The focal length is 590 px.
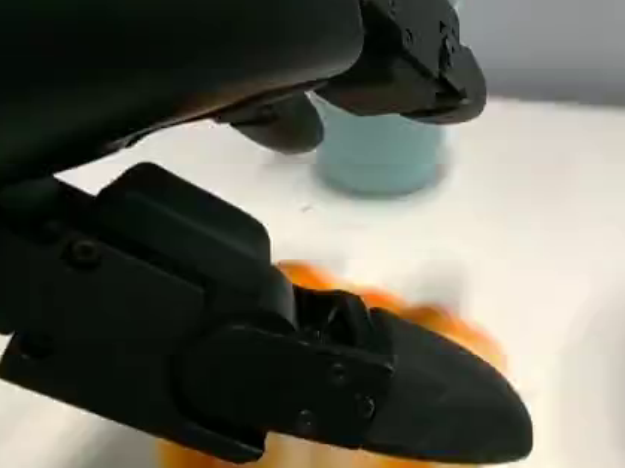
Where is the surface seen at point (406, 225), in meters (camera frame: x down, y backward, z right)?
(-0.004, -0.288, 0.047)

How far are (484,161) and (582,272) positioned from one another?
0.349 feet

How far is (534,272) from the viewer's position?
25.0cm

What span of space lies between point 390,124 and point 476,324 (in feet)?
0.367

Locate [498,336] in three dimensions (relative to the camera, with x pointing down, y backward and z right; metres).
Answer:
(0.040, -0.222, 0.072)

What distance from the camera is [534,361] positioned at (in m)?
0.210

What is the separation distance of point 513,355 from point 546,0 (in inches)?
11.71

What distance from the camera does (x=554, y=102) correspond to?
43.0 centimetres

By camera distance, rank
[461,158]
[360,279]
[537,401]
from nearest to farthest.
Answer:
[537,401], [360,279], [461,158]

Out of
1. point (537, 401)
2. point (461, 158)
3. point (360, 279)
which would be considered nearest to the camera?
point (537, 401)

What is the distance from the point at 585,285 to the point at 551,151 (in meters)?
0.124

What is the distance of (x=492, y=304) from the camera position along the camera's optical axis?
0.774 feet

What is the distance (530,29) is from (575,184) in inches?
6.57

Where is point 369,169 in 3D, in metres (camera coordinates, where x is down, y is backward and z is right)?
(-0.034, -0.307, 0.030)

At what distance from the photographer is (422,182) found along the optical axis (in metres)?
0.317

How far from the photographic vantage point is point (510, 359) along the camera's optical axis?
0.212 metres

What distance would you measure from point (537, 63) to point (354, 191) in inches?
8.32

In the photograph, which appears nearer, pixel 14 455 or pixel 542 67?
pixel 14 455

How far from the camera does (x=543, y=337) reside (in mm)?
219

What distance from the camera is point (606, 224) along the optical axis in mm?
275

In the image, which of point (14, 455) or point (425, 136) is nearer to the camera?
point (14, 455)

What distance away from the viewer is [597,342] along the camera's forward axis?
0.214 meters
